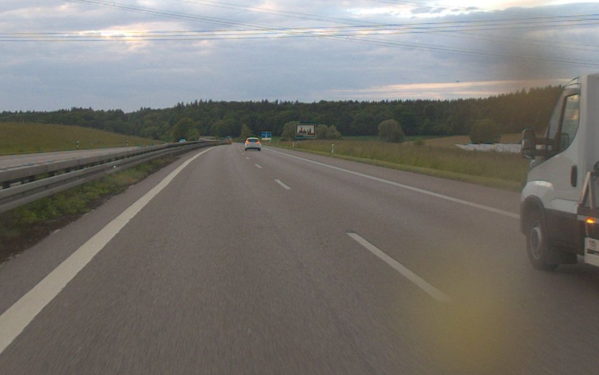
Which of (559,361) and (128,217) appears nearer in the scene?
(559,361)

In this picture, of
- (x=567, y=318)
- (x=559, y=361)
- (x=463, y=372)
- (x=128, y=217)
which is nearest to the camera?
(x=463, y=372)

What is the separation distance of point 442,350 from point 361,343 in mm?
579

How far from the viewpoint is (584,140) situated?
9.48 meters

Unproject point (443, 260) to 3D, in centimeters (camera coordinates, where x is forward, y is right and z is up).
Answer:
(1130, 178, -86)

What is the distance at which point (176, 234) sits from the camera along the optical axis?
13627 mm

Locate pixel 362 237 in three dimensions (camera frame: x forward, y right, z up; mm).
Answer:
(13663, 943, -715)

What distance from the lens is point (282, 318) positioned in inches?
299

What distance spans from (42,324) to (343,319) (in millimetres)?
2487

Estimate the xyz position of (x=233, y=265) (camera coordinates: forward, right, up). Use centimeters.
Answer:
(1064, -78, -88)

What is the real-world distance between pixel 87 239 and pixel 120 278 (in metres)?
3.61

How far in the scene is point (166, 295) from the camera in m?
8.51

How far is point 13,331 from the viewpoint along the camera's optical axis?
684 cm

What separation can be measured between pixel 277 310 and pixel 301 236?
588 centimetres

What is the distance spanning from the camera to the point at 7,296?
27.0 feet

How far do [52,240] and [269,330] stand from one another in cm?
645

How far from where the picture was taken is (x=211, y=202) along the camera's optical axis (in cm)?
1997

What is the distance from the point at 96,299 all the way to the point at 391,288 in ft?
9.66

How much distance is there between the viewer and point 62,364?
5.97 meters

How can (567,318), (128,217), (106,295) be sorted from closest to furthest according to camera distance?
(567,318), (106,295), (128,217)

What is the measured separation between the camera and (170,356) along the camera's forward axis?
621 centimetres

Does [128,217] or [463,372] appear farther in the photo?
[128,217]

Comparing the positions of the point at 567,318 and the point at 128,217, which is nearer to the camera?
the point at 567,318
